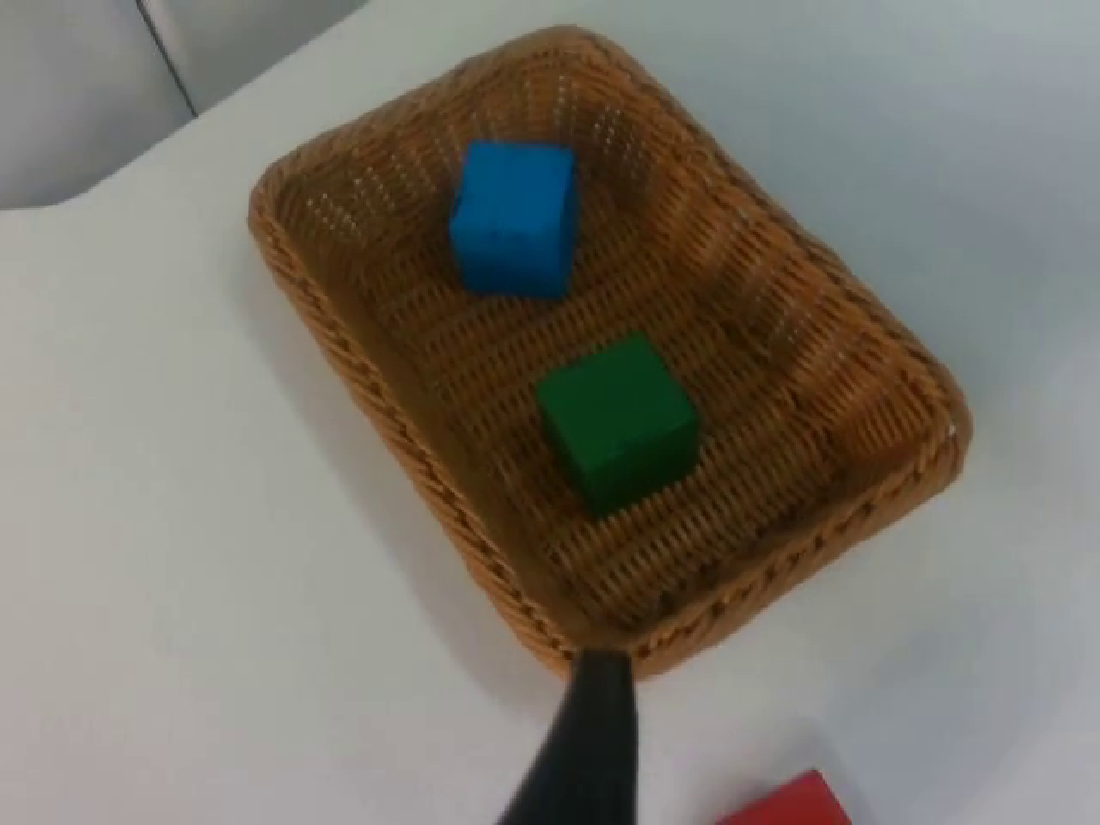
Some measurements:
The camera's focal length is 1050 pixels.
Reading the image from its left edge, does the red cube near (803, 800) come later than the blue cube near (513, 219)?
Yes

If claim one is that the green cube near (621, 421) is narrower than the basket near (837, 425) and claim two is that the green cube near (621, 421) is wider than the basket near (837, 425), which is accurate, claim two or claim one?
Claim one

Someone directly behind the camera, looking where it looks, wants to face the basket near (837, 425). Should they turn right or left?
Right

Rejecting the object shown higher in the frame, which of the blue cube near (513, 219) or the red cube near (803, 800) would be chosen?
The red cube

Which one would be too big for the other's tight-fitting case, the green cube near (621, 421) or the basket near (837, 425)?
The basket

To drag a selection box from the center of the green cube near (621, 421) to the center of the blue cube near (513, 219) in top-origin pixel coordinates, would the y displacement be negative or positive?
Negative

